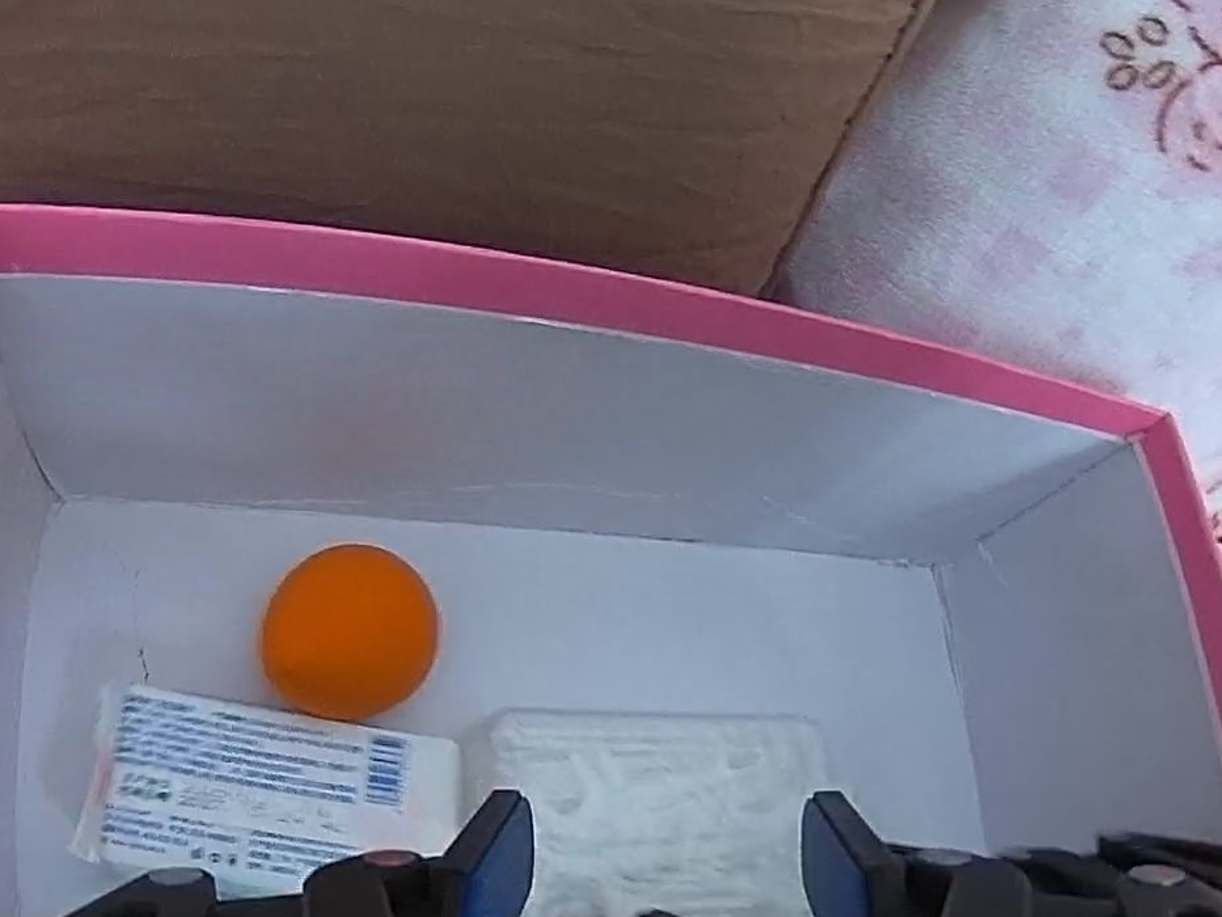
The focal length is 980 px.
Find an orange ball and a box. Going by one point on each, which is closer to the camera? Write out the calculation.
Orange ball: pixel (349, 643), depth ≈ 20.4 cm
Box: pixel (647, 495), depth ≈ 25.8 cm
Compare the depths: 20.4 < 25.8
Closer to the camera: orange ball
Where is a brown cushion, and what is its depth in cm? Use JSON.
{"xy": [567, 16], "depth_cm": 14.5}
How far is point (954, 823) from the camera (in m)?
0.293
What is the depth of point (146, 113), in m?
0.134
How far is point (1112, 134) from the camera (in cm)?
19.7
